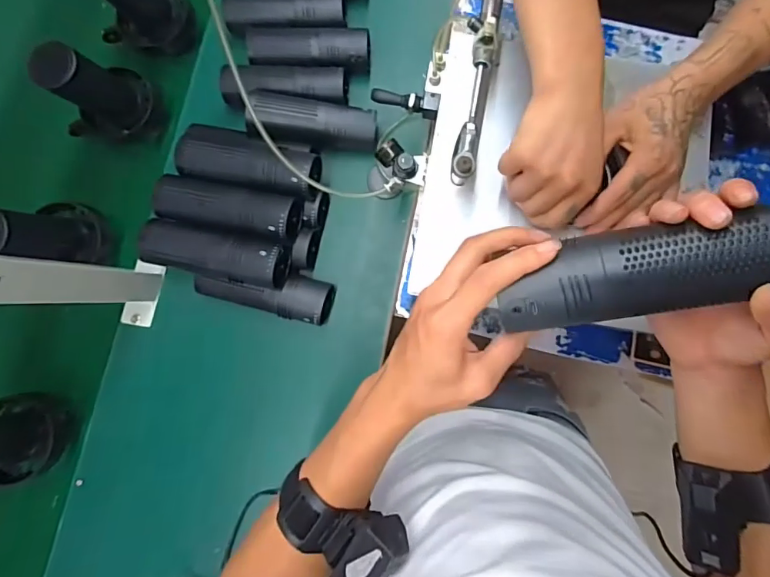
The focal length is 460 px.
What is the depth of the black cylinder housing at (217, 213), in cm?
55.1
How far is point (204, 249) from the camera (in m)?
0.523
